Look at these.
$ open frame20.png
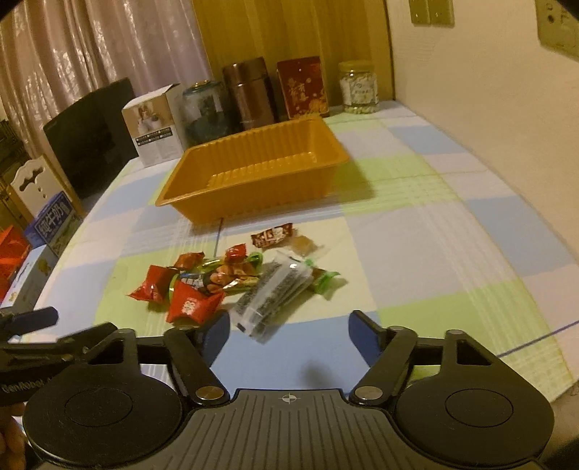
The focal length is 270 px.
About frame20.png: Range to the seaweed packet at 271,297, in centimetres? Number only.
24.2
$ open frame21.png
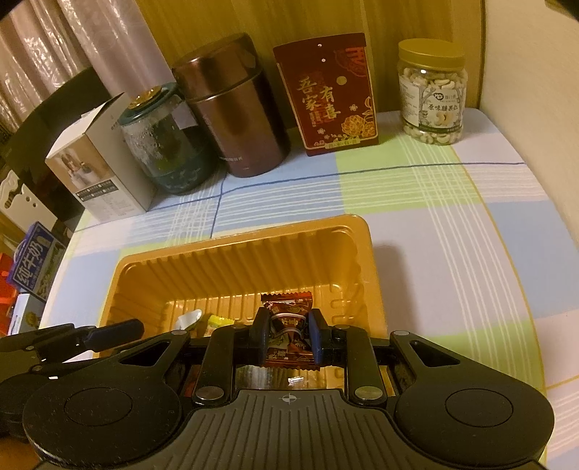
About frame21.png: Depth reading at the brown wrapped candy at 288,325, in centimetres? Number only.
13.4
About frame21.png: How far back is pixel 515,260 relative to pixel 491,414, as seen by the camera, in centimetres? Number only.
16.9
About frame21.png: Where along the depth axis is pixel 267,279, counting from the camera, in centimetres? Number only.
25.8
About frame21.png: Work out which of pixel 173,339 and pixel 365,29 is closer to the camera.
pixel 173,339
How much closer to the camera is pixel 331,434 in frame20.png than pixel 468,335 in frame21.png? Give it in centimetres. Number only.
14.6
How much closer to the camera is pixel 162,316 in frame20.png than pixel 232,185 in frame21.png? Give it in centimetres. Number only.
10.4
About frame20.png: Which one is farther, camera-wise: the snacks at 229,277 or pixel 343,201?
pixel 343,201
